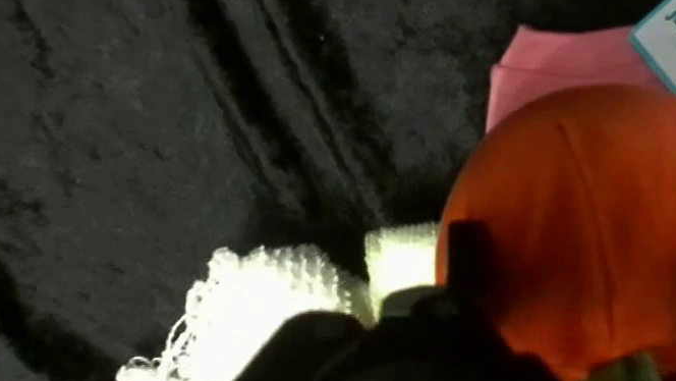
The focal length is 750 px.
Q: Depth to the point at (127, 287), please. (in millimeters) Tell me briefly.
A: About 314 mm.
Q: Find out if the point at (436, 1) is farther than 300 mm from the camera
A: no
Q: How far is the point at (92, 131) away from the point at (127, 287) (millimeters)? Answer in a sentence.
A: I'd say 69 mm.
Q: What depth does the camera see the point at (75, 162) at (millimeters)? Tell me briefly.
A: About 287 mm.
Q: In this image, is the point at (126, 266) over 200 mm away from the camera?
A: yes
